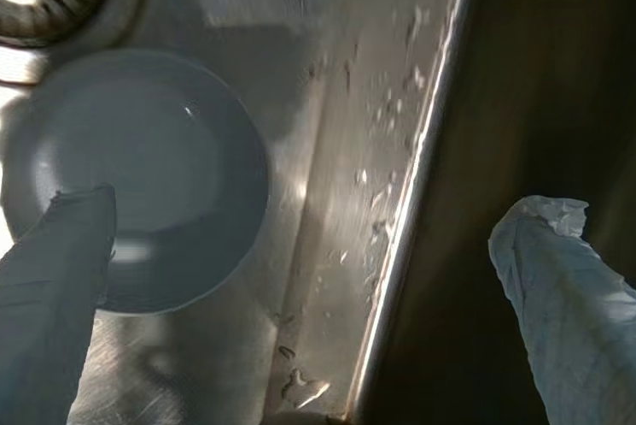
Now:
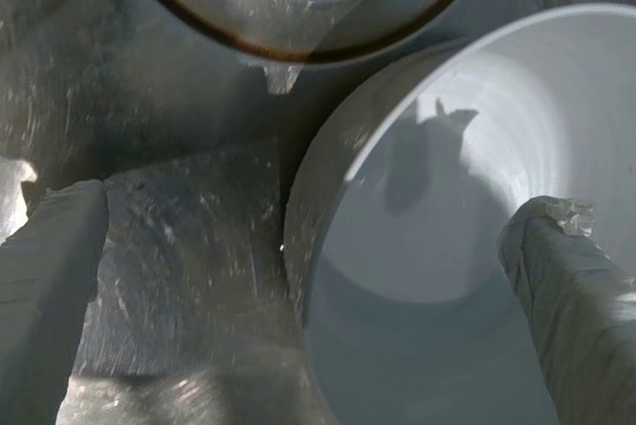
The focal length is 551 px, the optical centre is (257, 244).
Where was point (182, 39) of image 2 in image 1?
out of view
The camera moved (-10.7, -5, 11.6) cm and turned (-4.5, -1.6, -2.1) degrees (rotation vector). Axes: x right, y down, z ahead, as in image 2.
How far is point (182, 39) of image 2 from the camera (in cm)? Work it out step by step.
In image 1: out of view, so can't triangulate
Depth by eye ≈ 13.4 cm
